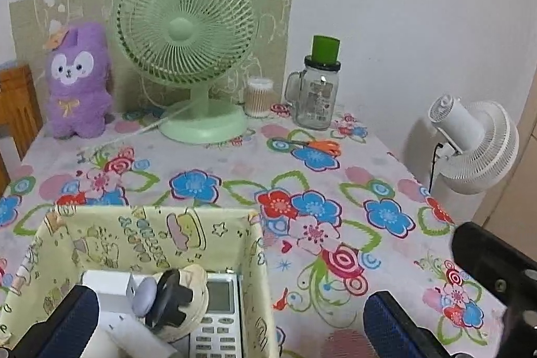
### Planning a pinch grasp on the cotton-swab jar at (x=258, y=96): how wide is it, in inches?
around 3 inches

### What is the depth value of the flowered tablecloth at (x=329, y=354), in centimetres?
around 27 centimetres

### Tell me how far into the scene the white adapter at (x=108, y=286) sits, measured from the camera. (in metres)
around 0.27 metres

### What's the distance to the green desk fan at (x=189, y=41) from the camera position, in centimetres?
around 41 centimetres

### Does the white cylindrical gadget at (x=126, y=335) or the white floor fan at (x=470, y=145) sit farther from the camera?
the white floor fan

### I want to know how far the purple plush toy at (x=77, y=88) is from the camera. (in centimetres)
around 52 centimetres

